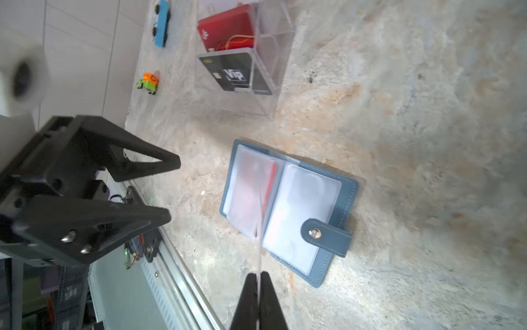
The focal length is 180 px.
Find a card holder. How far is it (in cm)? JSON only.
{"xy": [280, 191], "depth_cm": 20.0}
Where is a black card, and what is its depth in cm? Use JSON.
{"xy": [227, 66], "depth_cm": 21.3}
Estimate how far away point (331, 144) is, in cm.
17.9
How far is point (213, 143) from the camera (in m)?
0.291
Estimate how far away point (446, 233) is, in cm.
12.9
